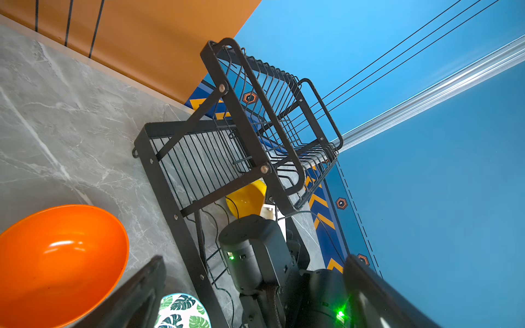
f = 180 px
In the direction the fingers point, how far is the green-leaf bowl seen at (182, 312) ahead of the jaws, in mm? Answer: Approximately 86 millimeters.
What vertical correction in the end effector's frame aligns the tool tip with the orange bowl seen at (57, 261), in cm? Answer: It's 11.1 centimeters down in the gripper's frame.
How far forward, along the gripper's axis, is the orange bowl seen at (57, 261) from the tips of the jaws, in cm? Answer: 8.3 centimeters ahead.
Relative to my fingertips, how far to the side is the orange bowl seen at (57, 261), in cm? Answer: Something like 23.9 centimeters to the left.
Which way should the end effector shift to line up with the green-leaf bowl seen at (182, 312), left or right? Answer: Left!
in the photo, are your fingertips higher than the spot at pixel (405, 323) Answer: Yes.
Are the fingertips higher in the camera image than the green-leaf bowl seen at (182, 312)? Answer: Yes.
